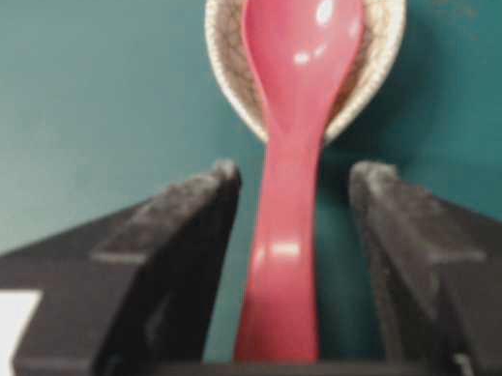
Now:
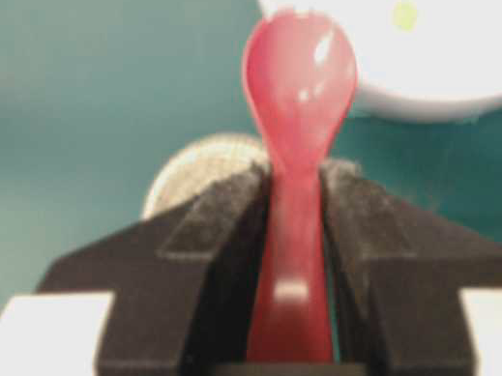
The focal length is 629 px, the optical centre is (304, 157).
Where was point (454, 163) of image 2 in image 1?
out of view
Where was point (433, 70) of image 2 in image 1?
out of view
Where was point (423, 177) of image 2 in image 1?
out of view
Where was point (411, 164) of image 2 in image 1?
out of view
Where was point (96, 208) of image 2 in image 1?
[145, 23]
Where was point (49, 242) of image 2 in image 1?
[91, 60]
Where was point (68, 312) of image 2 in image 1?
on the gripper
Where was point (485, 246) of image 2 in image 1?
on the gripper
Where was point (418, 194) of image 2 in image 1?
out of view
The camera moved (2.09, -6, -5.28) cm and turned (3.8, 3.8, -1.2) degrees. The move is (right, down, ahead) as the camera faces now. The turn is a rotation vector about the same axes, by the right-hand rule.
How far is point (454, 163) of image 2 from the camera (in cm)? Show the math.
Match in image 1: out of view, so can't triangulate
Estimated depth: about 30.4 cm
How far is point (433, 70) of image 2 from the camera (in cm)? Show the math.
Match in image 1: out of view, so can't triangulate
Estimated depth: about 31.9 cm
